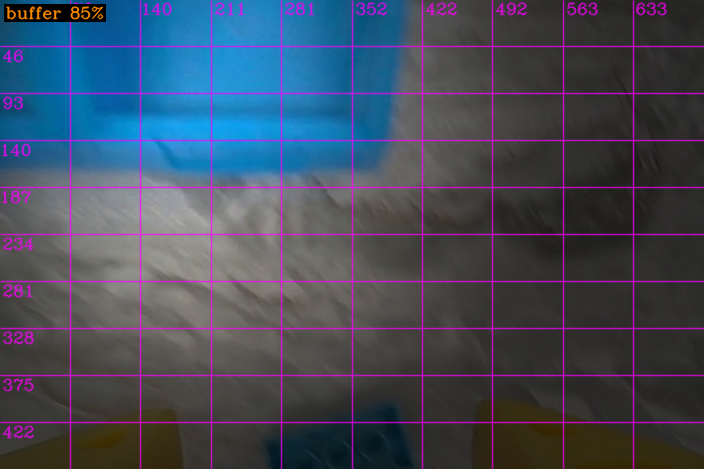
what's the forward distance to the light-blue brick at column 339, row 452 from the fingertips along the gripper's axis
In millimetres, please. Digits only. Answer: 124
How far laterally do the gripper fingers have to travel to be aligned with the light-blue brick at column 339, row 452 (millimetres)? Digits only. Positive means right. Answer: 8
